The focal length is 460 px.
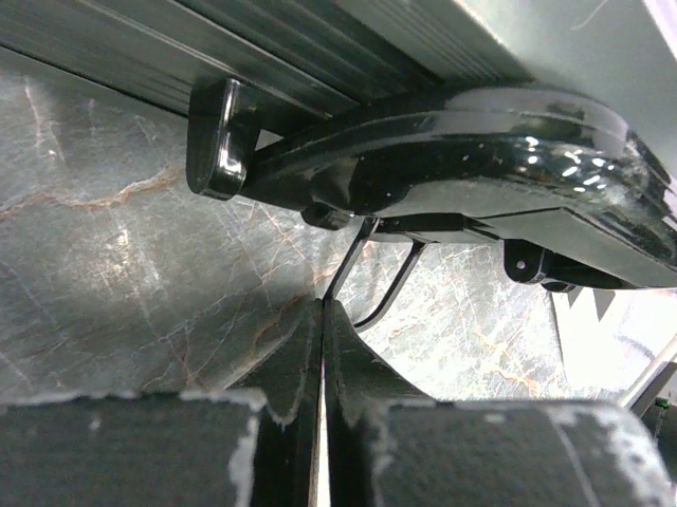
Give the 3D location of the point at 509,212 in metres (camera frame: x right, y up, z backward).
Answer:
(0.028, 0.007, -0.077)

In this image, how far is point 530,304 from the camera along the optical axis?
0.841 feet

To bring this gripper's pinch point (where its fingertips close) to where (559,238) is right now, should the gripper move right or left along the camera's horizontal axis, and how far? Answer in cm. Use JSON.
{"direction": "right", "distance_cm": 4.7}

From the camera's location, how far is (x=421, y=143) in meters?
0.063

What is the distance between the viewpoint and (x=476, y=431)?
0.032 m

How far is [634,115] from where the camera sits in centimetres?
7.5

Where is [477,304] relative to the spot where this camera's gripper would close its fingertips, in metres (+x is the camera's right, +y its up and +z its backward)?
(0.071, -0.006, -0.072)

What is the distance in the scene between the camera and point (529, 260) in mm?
146

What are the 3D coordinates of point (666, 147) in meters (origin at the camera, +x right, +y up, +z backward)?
(0.061, 0.020, -0.085)

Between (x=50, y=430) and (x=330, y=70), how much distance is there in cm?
5.6

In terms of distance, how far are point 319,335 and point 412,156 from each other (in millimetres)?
60

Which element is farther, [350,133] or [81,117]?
[81,117]

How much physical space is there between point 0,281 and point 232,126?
0.064m

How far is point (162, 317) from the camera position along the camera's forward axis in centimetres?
11.9

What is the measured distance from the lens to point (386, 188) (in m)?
0.075

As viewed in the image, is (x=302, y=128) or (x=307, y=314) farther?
(x=307, y=314)

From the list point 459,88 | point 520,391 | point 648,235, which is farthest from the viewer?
point 520,391

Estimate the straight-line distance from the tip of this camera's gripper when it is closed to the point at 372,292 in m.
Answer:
0.029

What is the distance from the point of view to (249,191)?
3.47 inches

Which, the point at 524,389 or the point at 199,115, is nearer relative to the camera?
the point at 199,115

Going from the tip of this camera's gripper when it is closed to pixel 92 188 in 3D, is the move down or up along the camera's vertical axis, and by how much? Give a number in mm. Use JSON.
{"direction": "up", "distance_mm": 35}

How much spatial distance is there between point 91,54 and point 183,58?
2.0cm

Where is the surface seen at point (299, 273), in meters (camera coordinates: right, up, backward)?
(-0.013, -0.006, -0.149)

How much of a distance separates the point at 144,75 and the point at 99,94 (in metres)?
0.027

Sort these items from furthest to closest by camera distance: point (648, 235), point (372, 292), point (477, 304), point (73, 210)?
point (477, 304) → point (372, 292) → point (73, 210) → point (648, 235)

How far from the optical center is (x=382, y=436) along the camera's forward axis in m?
0.032
